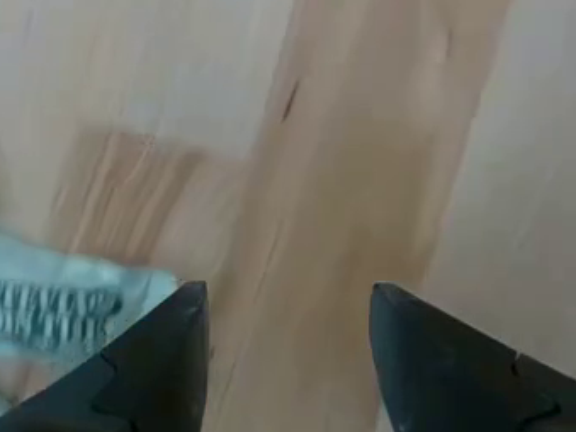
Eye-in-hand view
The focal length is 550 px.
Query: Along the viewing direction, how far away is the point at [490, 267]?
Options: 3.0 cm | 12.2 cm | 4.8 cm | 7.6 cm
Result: 12.2 cm
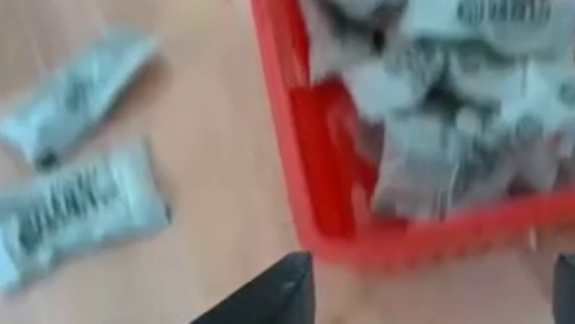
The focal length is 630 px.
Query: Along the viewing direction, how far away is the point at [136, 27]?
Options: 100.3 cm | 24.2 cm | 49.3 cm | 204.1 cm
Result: 24.2 cm
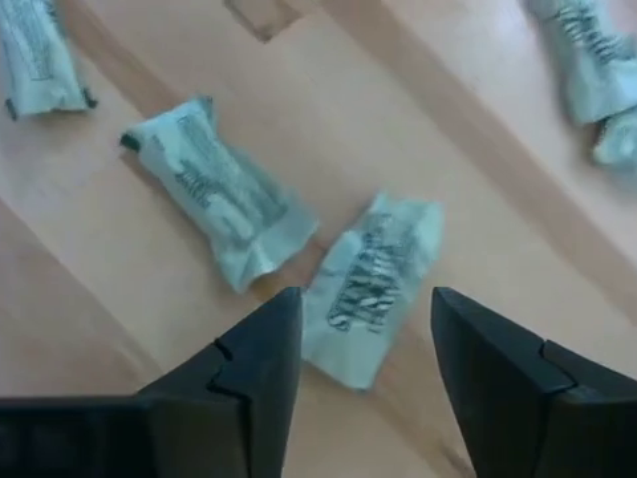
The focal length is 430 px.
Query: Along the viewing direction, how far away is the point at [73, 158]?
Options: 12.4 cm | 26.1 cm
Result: 12.4 cm
